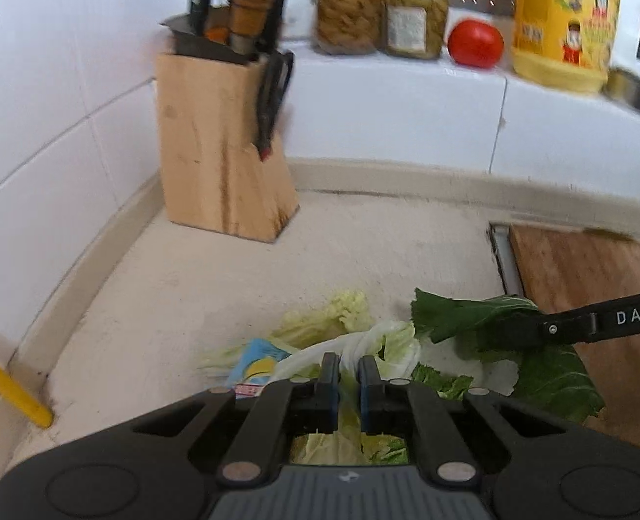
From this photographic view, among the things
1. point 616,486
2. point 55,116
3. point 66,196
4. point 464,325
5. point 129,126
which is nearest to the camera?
point 616,486

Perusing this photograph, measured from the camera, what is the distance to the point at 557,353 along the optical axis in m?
0.200

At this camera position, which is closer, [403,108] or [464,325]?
[464,325]

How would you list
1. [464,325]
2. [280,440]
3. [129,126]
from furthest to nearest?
1. [129,126]
2. [464,325]
3. [280,440]

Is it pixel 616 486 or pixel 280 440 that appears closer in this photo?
pixel 616 486

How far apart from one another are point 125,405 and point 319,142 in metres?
0.378

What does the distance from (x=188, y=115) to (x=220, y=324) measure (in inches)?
8.34

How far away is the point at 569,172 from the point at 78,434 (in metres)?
0.627

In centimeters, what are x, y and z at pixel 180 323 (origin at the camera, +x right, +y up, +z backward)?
(-13.7, -6.0, -33.4)

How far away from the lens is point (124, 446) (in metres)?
0.064

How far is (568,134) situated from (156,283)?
20.66 inches

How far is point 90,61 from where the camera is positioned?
31.1cm

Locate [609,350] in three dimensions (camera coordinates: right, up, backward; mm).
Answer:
(255, -79, -242)

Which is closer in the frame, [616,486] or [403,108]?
[616,486]

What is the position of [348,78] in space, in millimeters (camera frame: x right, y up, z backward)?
(30, 218, -400)

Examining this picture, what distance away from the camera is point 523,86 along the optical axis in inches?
13.67

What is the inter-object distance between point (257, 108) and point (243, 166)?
6.3cm

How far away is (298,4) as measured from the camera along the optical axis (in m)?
0.443

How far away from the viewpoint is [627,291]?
288 millimetres

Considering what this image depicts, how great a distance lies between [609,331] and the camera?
0.157 m

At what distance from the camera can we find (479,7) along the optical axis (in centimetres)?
39.3

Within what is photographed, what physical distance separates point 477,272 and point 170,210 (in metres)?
0.379

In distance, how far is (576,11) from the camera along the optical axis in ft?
0.839
